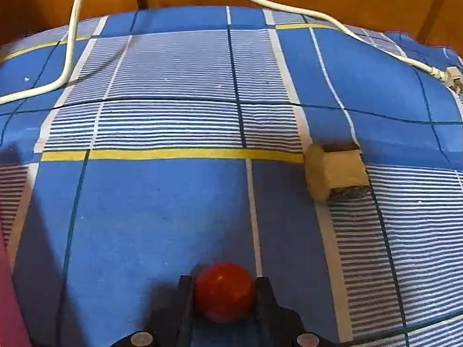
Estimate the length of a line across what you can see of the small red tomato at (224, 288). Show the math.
Real size ≈ 2.5 cm
Edge pixels: (224, 263), (224, 323)
Apparent size = 323 - 263 = 60 px
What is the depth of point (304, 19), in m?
0.231
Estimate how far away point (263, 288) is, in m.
0.107
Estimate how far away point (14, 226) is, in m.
0.132
